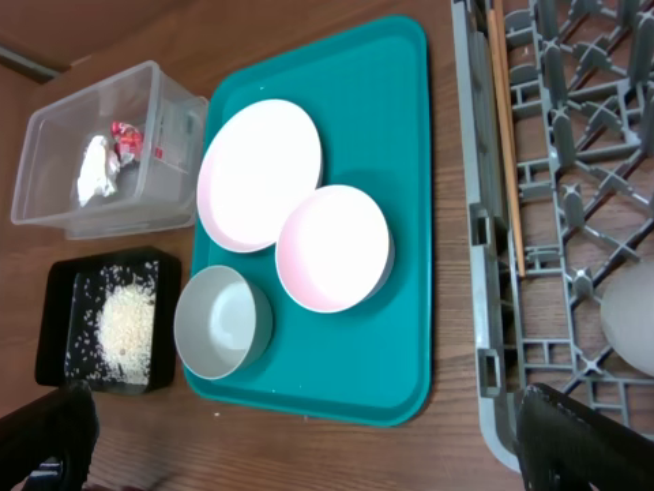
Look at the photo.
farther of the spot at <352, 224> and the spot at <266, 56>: spot at <266, 56>
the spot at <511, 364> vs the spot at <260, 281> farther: spot at <260, 281>
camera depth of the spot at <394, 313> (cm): 41.7
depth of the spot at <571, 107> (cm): 36.5
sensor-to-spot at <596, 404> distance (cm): 32.1
